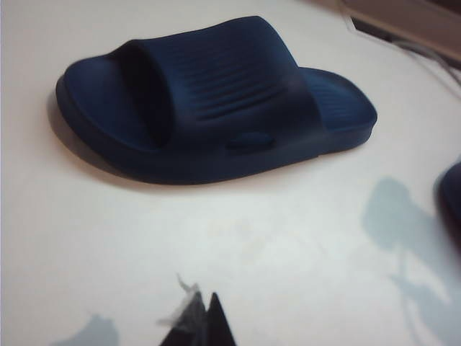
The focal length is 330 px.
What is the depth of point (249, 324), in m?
0.178
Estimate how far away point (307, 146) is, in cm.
25.3
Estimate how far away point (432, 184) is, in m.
0.324
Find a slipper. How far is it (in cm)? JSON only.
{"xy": [216, 101], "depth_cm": 20.2}
